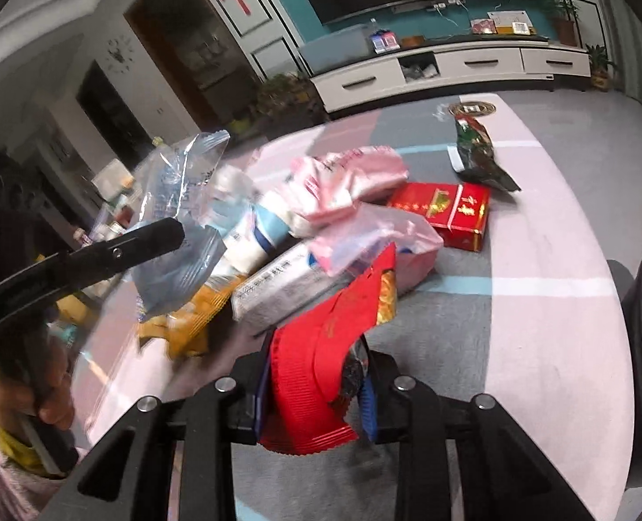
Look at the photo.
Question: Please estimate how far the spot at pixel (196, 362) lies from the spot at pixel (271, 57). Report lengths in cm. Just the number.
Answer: 232.3

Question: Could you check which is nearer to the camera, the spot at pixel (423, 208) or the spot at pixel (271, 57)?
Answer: spot at pixel (423, 208)

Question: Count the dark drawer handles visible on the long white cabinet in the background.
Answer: three

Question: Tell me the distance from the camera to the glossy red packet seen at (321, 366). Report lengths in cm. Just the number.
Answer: 8.5

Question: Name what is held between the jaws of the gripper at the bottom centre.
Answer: a red packet

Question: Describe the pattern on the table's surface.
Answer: It has broad pale pink and grey bands crossed by light blue lines.

